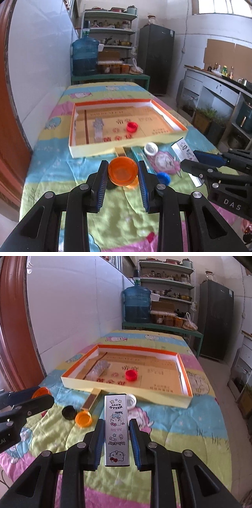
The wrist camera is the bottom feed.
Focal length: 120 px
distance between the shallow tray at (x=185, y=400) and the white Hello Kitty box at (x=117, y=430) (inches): 6.5
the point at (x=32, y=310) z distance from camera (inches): 8.2
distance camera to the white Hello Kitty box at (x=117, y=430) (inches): 4.4
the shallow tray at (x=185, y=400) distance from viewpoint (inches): 8.5
